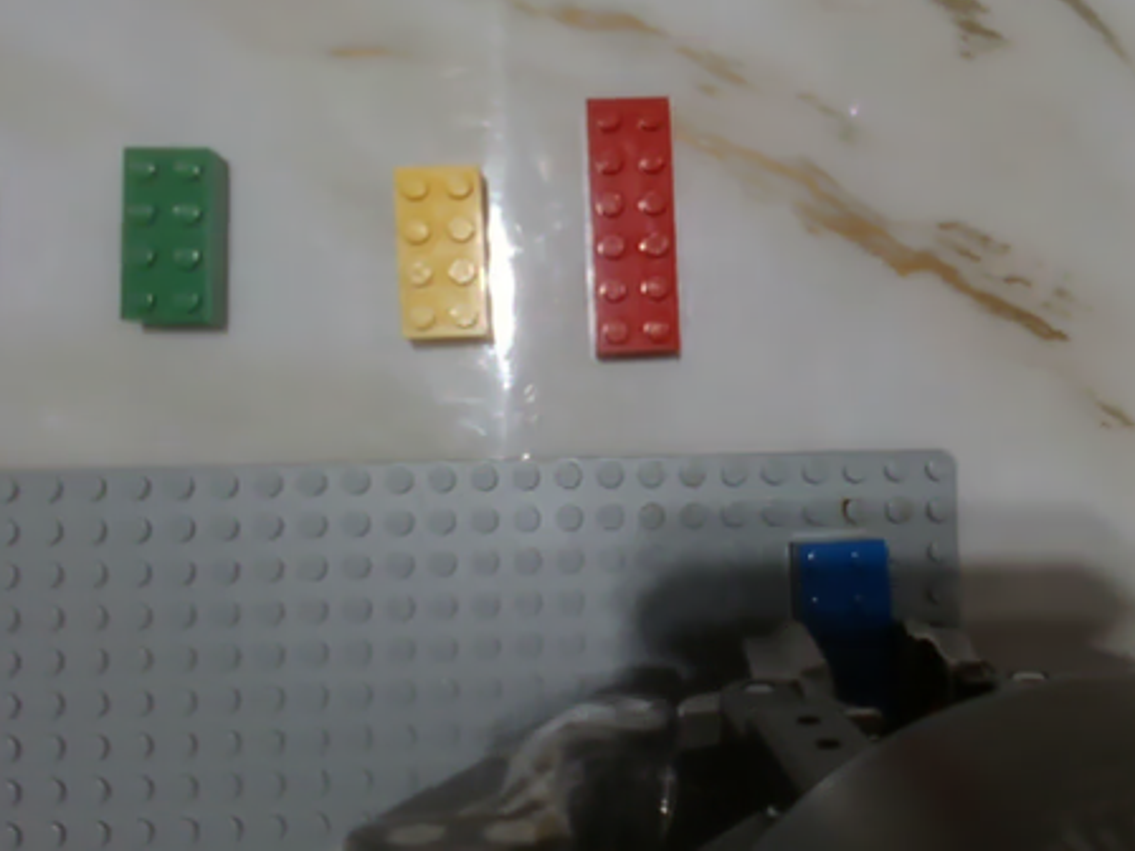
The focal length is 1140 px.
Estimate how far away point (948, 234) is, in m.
0.23
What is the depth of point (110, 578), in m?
0.21
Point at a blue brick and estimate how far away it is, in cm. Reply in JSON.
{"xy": [844, 588], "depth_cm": 19.6}
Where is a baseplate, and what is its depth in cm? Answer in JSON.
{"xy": [206, 624], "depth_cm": 21.4}
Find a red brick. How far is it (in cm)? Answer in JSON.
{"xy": [634, 188], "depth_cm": 21.9}
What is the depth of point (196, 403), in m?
0.22
